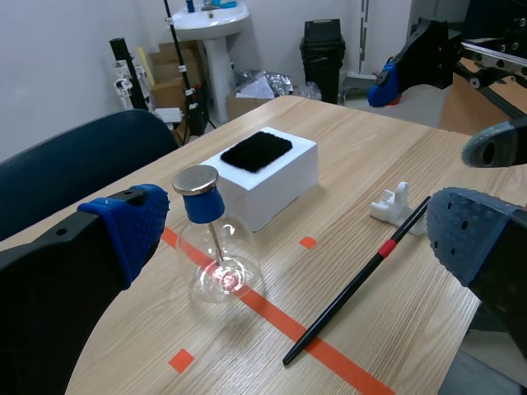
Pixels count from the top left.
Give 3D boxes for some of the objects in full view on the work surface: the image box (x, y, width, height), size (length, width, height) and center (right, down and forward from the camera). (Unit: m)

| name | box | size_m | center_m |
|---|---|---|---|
| clear glass flask | [172, 165, 89, 138] | [0.084, 0.061, 0.157] | [-0.053, 0.049, 0.360] |

